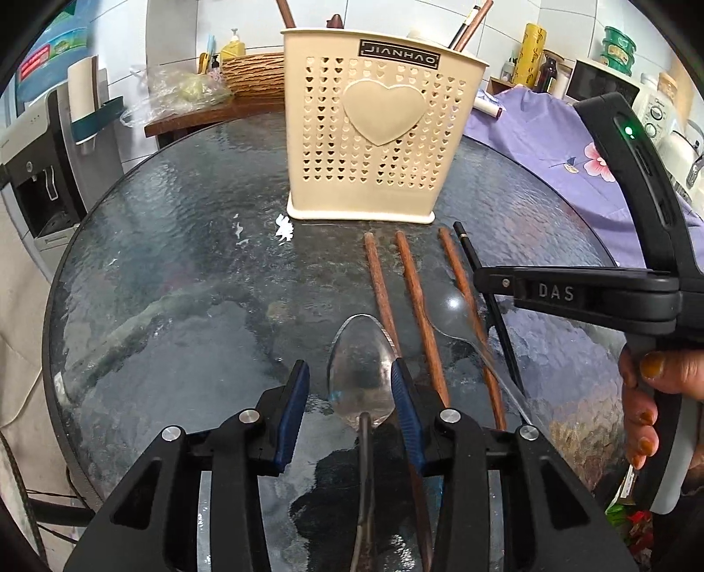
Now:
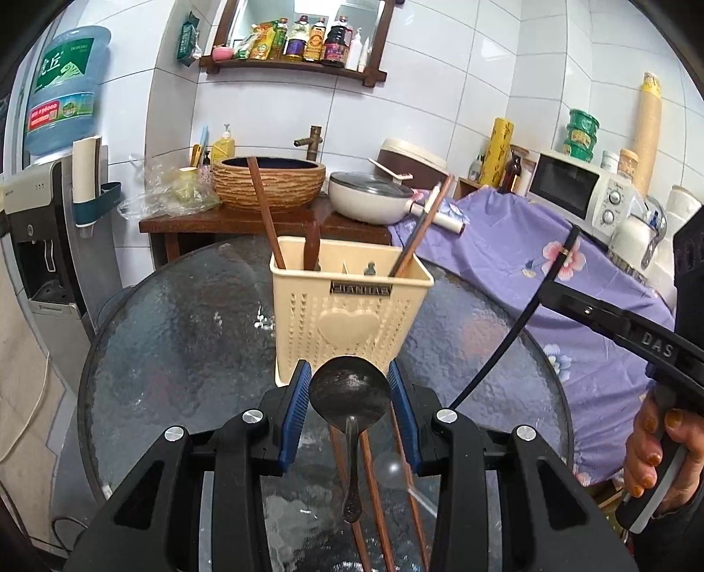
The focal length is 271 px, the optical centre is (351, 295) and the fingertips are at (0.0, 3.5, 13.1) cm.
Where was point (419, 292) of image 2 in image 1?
[474, 71]
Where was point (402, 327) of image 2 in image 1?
[455, 124]
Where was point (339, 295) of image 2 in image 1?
[372, 60]
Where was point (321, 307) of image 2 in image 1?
[348, 76]
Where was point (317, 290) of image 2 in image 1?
[341, 51]
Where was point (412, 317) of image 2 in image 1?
[465, 112]
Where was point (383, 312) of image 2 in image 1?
[430, 91]
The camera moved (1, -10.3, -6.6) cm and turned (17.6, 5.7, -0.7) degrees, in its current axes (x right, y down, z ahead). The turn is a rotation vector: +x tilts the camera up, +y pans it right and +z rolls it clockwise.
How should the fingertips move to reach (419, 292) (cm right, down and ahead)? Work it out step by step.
Match in image 1: (474, 71)
Lens distortion: too large to triangulate
Depth by eye ~ 23.6 cm
Right of the camera = (x - centre x) * depth / focal length = (419 - 351) * 23.6 / 271 = 5.9 cm
Down from the camera = (y - centre y) * depth / focal length = (292 - 295) * 23.6 / 271 = -0.3 cm
From the fingertips = (right, down, depth) - fingertips = (5.9, -0.3, 23.6) - (0.0, 3.5, 13.1) = (5.9, -3.8, 10.5) cm
Would the fingertips close on that exact spot? no
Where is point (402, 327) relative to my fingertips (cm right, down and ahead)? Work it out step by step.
Match in image 1: (455, 124)
Lens distortion: too large to triangulate
Depth by eye ~ 25.9 cm
Right of the camera = (x - centre x) * depth / focal length = (402 - 351) * 25.9 / 271 = 4.9 cm
Down from the camera = (y - centre y) * depth / focal length = (327 - 295) * 25.9 / 271 = 3.1 cm
From the fingertips = (right, down, depth) - fingertips = (4.9, 3.1, 25.9) - (0.0, 3.5, 13.1) = (4.9, -0.4, 12.8) cm
Would the fingertips close on that exact spot? no
